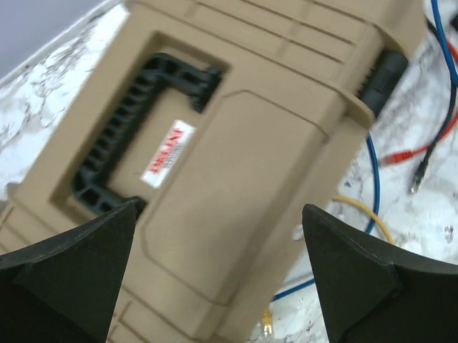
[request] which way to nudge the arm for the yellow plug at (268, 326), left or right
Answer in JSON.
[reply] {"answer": "right"}
